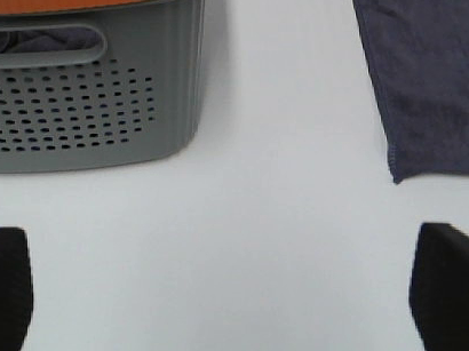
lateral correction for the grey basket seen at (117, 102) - left
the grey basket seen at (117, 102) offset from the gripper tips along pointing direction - 25.2 centimeters
